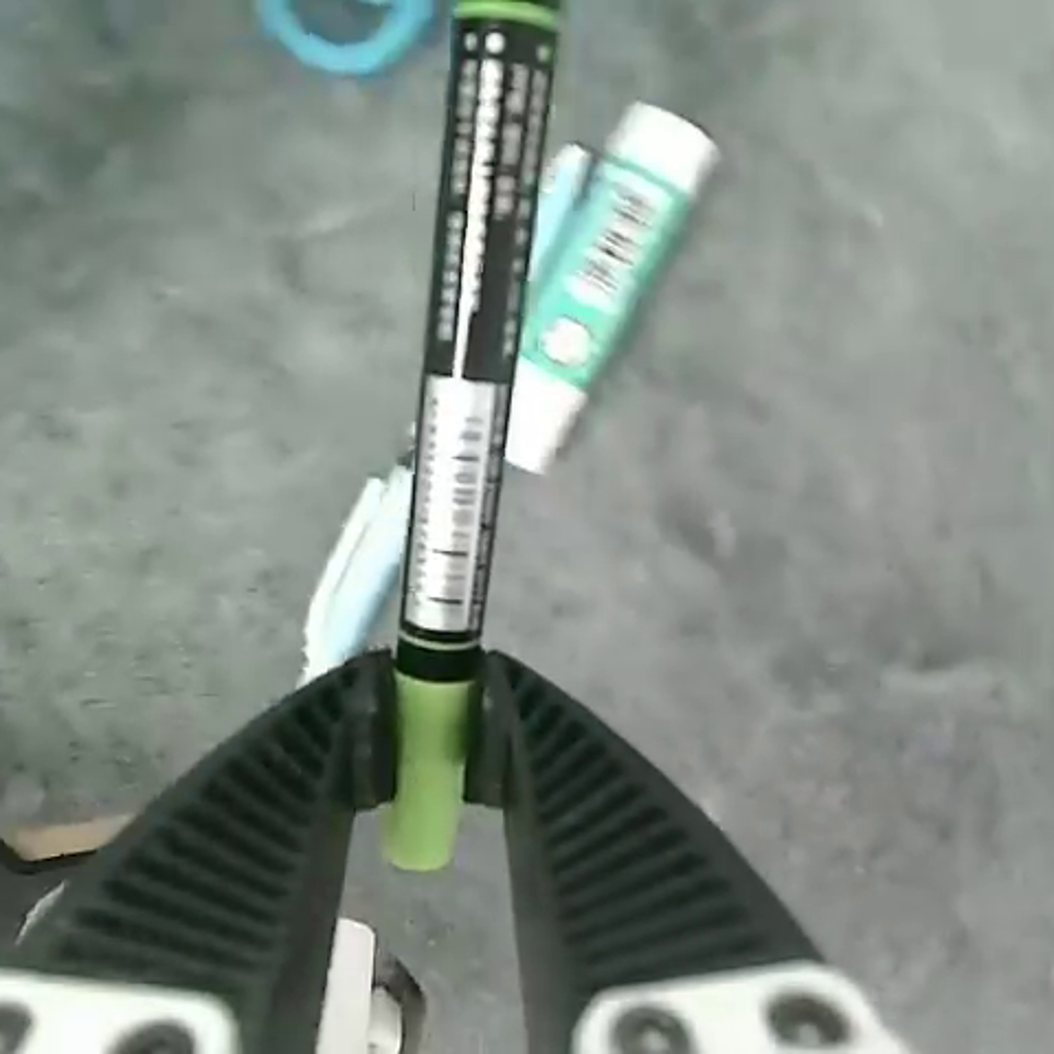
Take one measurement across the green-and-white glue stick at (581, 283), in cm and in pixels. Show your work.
Real span ≈ 2.0 cm
Endpoints: (552, 268), (633, 309)
Span in the image = √((633 - 552)² + (309 - 268)²) = 91 px
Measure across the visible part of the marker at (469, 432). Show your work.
Real span ≈ 1.0 cm
Endpoints: (418, 428), (503, 436)
Span in the image = √((503 - 418)² + (436 - 428)²) = 85 px
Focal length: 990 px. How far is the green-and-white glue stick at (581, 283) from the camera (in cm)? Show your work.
Distance = focal length · real span / span in the image = 990 · 2.0 / 91 = 21.8 cm
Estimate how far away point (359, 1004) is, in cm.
25.7
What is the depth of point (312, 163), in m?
0.219
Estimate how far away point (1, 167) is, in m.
0.214
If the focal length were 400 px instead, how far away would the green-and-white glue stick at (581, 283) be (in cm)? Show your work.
Distance = focal length · real span / span in the image = 400 · 2.0 / 91 = 8.8 cm
